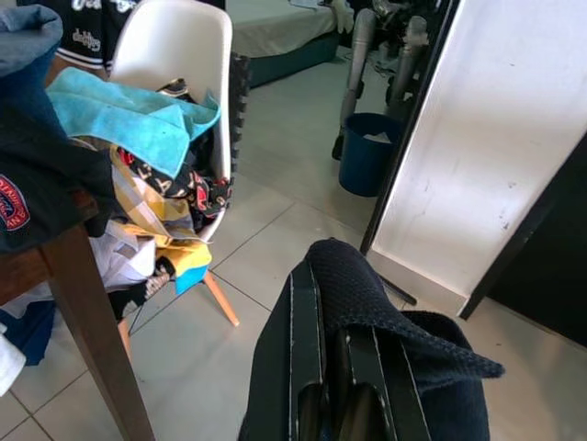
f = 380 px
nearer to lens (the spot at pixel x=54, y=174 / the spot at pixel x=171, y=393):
spot at pixel x=54, y=174
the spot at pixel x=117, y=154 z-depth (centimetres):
56
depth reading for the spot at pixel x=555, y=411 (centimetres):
95
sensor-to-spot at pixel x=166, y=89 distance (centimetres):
71
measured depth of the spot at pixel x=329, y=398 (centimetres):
7
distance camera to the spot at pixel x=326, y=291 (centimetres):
9
